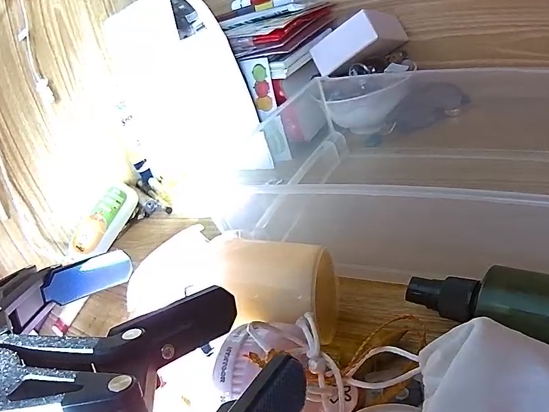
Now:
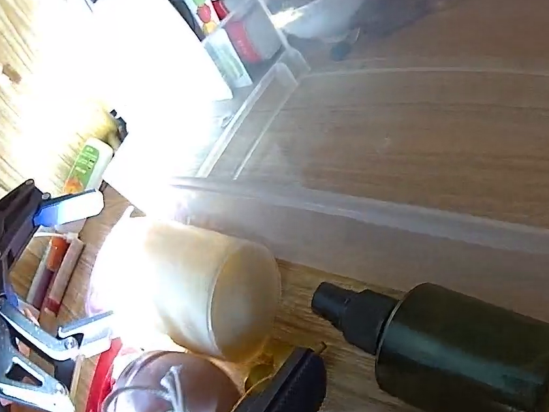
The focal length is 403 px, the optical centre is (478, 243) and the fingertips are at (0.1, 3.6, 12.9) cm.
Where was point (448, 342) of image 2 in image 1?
[522, 296]
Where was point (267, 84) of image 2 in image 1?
[318, 156]
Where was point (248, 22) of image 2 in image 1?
[298, 104]
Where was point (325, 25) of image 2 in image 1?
[364, 117]
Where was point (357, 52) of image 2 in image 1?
[388, 142]
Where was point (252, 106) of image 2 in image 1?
[307, 169]
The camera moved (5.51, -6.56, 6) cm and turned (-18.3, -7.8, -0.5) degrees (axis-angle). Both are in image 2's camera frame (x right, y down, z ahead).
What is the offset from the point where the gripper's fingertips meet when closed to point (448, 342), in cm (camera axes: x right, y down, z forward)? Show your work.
Same point in image 1: (522, 296)
Lens distortion: small
Without the rotation = (522, 296) rotated by (18.3, 7.8, 0.5) degrees = (580, 166)
Parallax in y = 166 - 342 = -176 px
Pixels from centre = 166 - 243 = -77 px
Depth = (focal length * move down - pixels from centre * move ahead) / parallax = (403 * (-6.56) - (-77) * 6) / (-176) = (-2643.68 - (-462)) / (-176) = -2181.68 / (-176) = 12.4 cm
Right of the camera = (x - centre x) * depth / focal length = (448 - 478) * 12.4 / 403 = -0.9 cm
Down from the camera = (y - centre y) * depth / focal length = (342 - 243) * 12.4 / 403 = 3.0 cm
From the fingertips = (right, down, depth) - fingertips = (-0.9, 3.0, 12.4) - (0.1, 3.6, 12.9) = (-1.0, -0.6, -0.5) cm
Between the fingers? yes
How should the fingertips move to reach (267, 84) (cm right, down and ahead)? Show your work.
Same point in image 1: (318, 156)
Lens distortion: too large to triangulate
Depth ~ 25.3 cm
Right of the camera ~ -15.7 cm
Down from the camera ~ -11.8 cm
From the fingertips = (right, down, depth) - fingertips = (-15.7, -11.8, 25.3) - (0.1, 3.6, 12.9) = (-15.8, -15.4, 12.4) cm
Between the fingers? no
